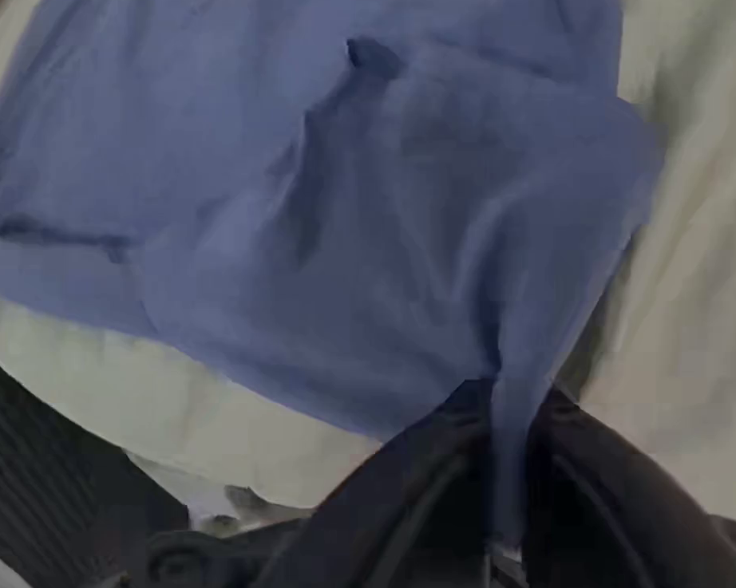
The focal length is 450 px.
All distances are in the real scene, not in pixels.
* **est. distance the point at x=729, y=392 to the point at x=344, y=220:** 6.0 in
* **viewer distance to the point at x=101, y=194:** 10.0 in
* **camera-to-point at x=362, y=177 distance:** 6.7 in
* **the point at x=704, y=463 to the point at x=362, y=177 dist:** 6.3 in
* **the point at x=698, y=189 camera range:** 4.9 in
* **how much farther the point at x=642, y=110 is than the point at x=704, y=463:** 0.8 in
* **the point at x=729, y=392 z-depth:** 4.5 in
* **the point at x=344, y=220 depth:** 6.8 in
